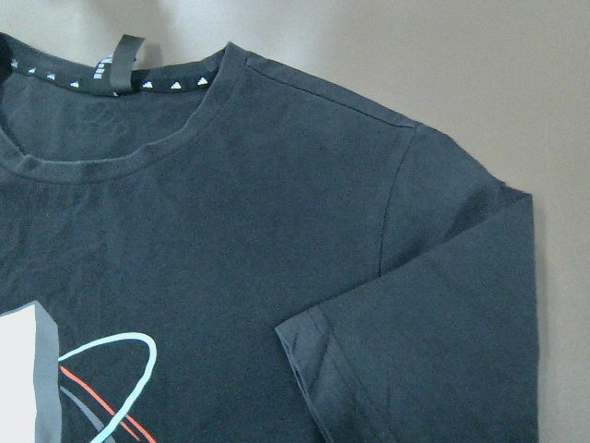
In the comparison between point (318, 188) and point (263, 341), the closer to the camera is point (263, 341).
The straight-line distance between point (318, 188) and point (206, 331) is 10.6 centimetres.
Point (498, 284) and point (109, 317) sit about 21.0 centimetres from each other.
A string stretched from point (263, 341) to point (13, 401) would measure 13.4 centimetres.
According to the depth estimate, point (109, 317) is 23.8 centimetres from the camera.
